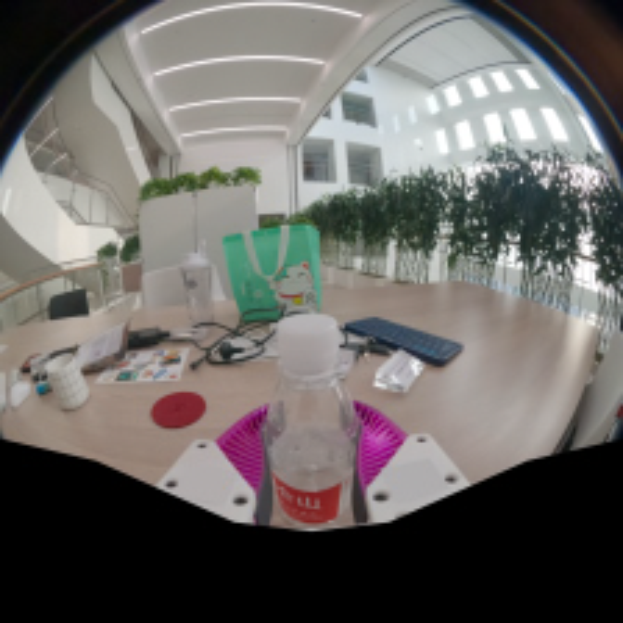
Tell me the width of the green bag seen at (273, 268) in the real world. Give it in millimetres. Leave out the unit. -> 240
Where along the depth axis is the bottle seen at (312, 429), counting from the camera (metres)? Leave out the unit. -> 0.096
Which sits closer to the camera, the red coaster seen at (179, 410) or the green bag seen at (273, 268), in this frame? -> red coaster
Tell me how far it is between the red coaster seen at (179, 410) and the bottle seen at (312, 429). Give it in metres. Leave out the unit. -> 0.282
